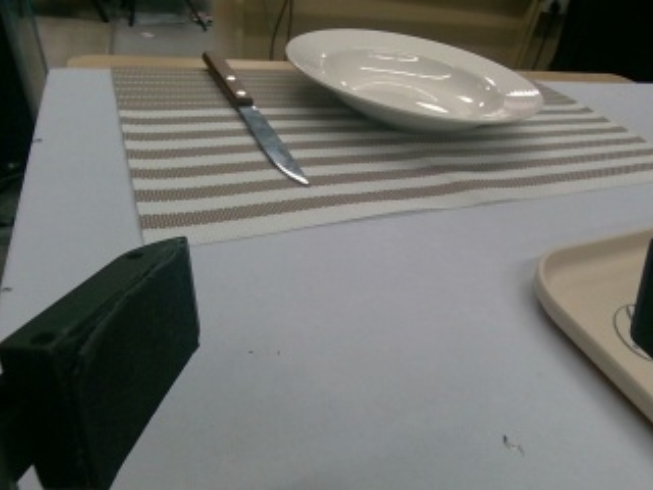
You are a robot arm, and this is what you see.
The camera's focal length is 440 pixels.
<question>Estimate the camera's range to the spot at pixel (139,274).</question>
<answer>About 0.075 m</answer>
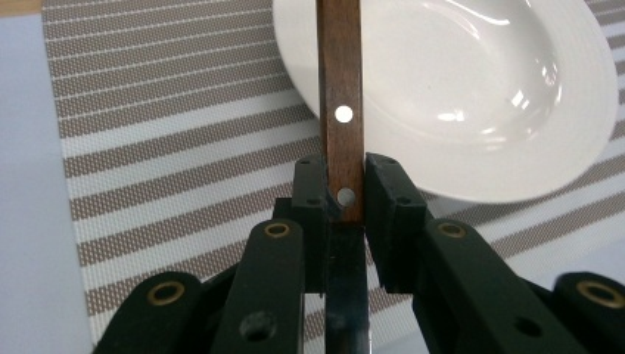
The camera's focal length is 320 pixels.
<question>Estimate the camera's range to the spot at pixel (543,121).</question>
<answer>About 0.189 m</answer>
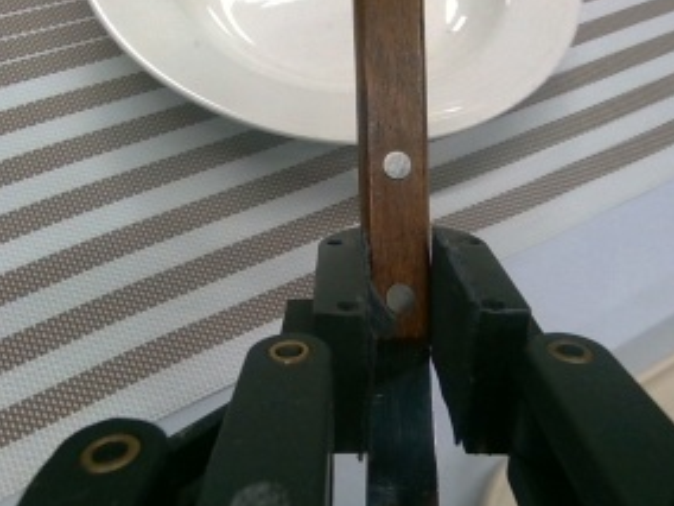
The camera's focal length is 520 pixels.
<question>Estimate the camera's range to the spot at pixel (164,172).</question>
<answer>About 0.205 m</answer>
